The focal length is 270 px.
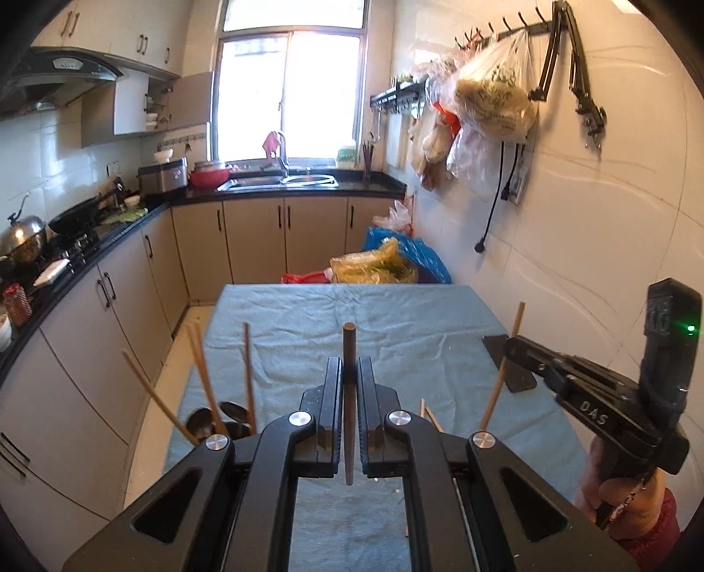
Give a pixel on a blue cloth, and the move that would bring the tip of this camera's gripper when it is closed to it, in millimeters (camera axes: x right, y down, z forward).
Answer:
(396, 325), offset (103, 34, 456)

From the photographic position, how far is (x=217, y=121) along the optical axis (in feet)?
5.14

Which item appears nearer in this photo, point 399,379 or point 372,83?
point 399,379

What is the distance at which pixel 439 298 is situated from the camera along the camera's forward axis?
696mm

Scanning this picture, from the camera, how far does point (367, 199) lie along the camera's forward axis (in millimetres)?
1501

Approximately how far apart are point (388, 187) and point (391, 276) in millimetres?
805

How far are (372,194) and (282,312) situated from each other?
112.6cm

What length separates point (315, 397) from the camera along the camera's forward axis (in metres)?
0.09

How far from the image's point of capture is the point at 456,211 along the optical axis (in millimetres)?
981

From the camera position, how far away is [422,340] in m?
0.55

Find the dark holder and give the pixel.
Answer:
(211,429)

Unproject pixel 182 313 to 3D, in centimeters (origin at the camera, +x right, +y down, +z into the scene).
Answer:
(-111.2, 12.3, 155.5)

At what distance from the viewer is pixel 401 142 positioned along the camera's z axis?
1.42m

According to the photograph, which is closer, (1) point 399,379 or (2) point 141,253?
(1) point 399,379

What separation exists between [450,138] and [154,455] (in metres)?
1.80

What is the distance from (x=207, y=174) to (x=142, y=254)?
73.4 cm

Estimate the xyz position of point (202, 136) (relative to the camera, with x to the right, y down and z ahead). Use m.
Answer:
(-1.098, -1.176, 1.539)

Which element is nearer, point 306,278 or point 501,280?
point 501,280

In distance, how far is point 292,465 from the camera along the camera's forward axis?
0.210ft
